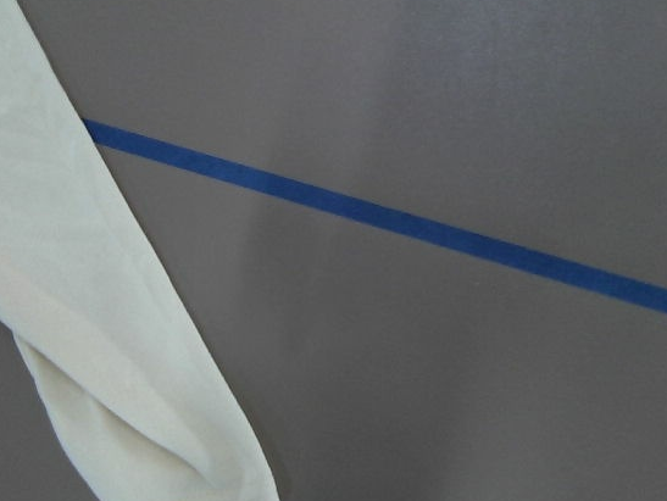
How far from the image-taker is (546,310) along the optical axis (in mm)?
243

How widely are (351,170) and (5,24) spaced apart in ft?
0.614

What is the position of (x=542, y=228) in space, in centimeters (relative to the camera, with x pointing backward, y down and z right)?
(-24.4, -0.9, 9.0)

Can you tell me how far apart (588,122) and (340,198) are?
0.365 ft

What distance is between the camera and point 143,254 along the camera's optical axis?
26.2 centimetres

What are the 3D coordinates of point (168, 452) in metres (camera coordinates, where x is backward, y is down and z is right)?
(-0.255, 0.092, -0.075)

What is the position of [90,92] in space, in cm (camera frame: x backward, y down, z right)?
(-27.0, -7.6, -11.7)

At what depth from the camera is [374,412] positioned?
0.817ft

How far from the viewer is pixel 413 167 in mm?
251

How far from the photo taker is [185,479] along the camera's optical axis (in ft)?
0.833

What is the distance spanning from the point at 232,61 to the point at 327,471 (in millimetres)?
192

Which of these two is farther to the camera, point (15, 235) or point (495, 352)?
point (15, 235)

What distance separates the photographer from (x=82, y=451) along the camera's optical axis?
0.834 ft

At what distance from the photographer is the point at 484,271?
24.6 centimetres

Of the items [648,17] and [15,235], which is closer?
[648,17]

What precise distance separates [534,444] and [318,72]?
7.44 inches

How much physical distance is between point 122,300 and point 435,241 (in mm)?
147

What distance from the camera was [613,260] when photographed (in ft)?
0.790

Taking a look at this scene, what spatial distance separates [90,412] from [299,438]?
9.7cm

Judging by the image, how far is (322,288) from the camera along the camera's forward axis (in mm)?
254
